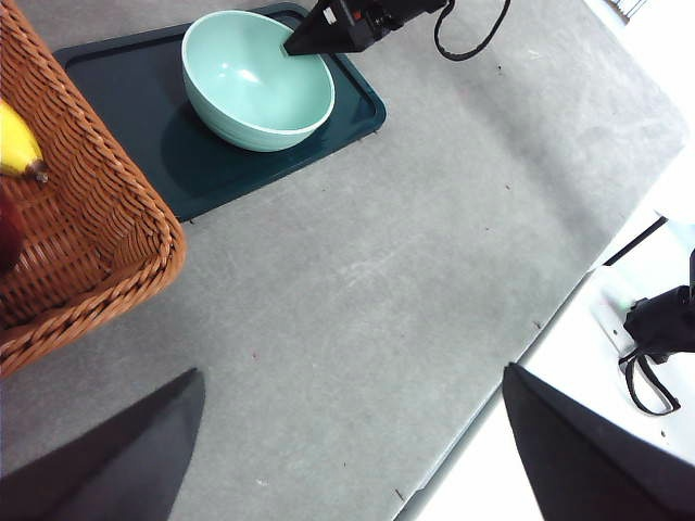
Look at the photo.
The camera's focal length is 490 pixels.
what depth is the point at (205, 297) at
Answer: 34.8 centimeters
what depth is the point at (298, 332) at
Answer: 36.7 centimeters
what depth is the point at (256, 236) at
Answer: 38.6 centimeters
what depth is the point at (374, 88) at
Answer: 52.1 centimeters
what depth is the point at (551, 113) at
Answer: 65.1 centimeters
